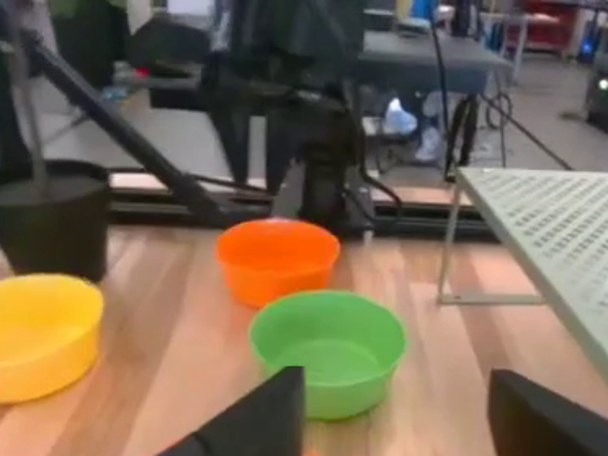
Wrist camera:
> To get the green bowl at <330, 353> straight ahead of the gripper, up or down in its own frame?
down
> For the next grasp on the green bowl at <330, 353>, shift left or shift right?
left
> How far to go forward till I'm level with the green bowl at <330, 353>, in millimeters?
302 mm
